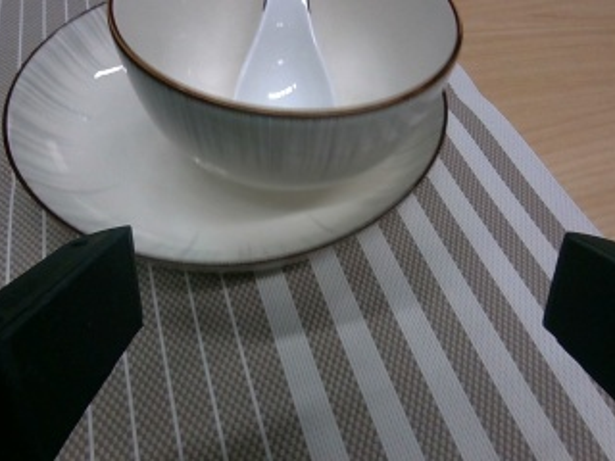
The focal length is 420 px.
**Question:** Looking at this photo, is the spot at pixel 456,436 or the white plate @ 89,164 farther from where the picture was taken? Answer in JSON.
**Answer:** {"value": "white plate @ 89,164"}

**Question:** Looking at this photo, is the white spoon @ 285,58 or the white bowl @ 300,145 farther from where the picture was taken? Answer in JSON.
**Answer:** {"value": "white spoon"}

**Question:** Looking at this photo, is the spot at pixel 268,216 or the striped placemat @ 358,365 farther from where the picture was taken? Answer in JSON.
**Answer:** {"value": "spot at pixel 268,216"}

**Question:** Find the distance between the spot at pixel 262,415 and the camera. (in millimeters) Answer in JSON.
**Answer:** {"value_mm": 135}

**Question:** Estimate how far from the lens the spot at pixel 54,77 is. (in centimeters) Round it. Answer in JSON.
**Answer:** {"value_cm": 18}

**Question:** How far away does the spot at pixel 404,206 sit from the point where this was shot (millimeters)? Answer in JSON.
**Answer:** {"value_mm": 186}

